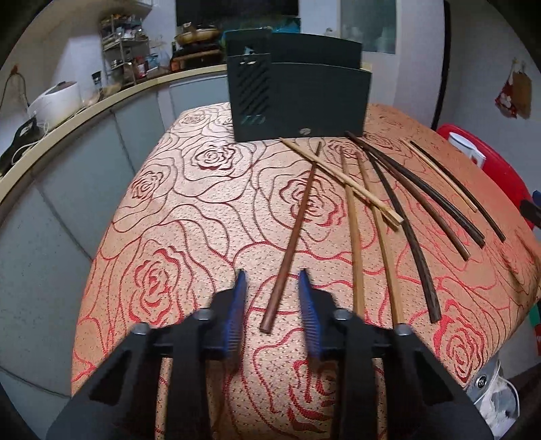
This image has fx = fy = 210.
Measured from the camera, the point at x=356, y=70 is 8 in away.
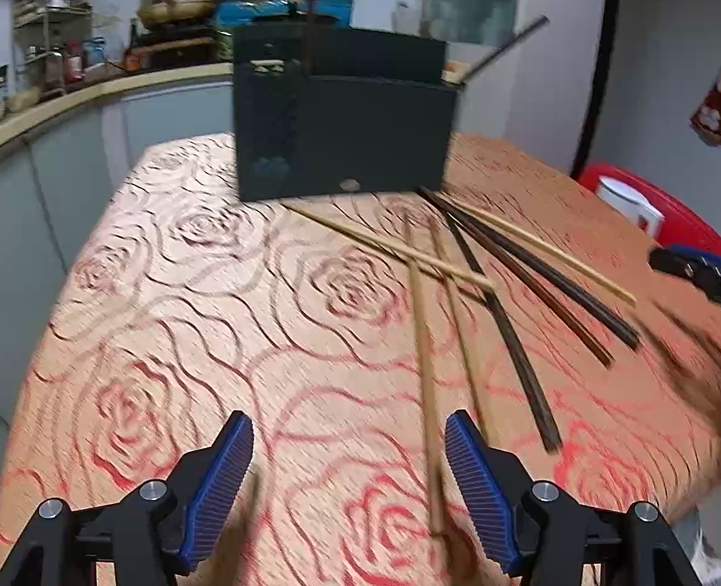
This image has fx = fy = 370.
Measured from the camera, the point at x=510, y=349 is 8 in away.
